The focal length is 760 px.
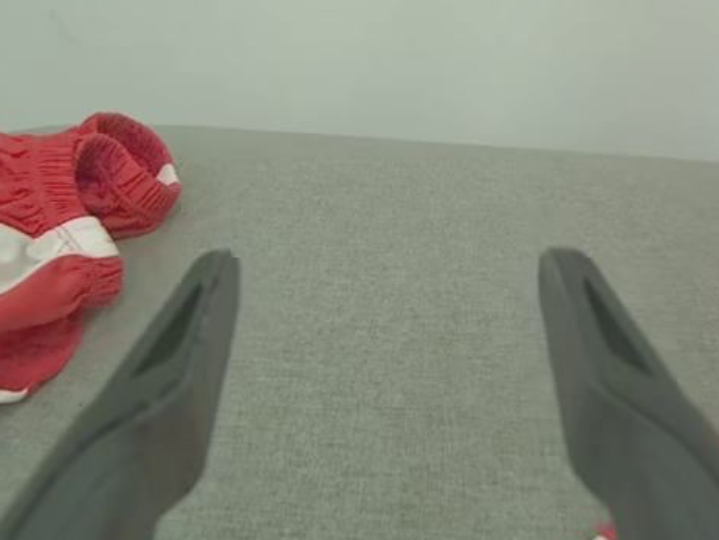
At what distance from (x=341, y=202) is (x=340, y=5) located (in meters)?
0.269

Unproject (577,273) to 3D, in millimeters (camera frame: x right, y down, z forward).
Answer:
(29, 0, 99)

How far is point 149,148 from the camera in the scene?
394 mm

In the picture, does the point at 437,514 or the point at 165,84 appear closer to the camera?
the point at 437,514

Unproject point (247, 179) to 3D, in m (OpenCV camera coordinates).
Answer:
(-0.061, -0.050, 0.408)

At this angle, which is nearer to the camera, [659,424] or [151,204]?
[659,424]

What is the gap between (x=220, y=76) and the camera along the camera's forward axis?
62.3 centimetres

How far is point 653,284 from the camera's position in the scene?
0.321 metres

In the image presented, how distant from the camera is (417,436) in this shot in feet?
0.815

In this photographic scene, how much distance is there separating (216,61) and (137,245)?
315 mm

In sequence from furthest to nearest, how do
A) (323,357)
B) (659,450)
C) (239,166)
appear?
(239,166)
(323,357)
(659,450)

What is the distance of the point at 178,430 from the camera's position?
0.086 metres

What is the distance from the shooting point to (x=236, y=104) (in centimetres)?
63.3

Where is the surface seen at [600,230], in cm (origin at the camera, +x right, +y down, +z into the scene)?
(11.8, -1.9, 36.2)

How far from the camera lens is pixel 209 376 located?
0.302 feet

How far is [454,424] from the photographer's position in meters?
0.253

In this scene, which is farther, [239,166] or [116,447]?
[239,166]

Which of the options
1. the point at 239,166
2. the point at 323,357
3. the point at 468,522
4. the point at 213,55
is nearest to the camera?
the point at 468,522

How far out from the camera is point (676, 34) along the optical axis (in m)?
0.582

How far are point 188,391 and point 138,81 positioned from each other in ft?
1.946

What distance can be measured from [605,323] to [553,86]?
0.556 meters

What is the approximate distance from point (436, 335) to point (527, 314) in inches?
1.61

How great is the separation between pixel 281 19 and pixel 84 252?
36.7cm
